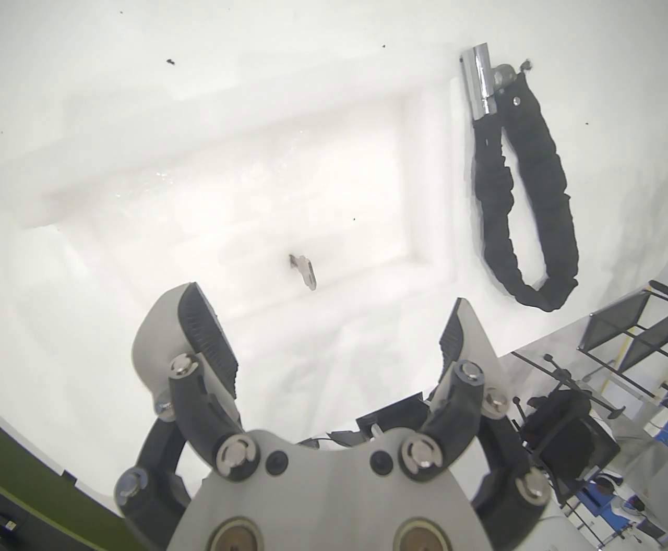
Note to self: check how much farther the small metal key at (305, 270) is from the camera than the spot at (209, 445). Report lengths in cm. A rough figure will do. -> 13 centimetres
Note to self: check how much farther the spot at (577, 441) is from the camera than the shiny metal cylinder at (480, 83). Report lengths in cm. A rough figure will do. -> 116 centimetres
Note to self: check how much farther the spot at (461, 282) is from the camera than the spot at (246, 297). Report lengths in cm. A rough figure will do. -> 8 centimetres
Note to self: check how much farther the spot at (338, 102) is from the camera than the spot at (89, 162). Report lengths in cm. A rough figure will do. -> 3 centimetres
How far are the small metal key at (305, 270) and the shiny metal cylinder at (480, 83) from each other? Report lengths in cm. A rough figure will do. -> 19 centimetres
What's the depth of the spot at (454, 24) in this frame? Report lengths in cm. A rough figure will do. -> 17 centimetres
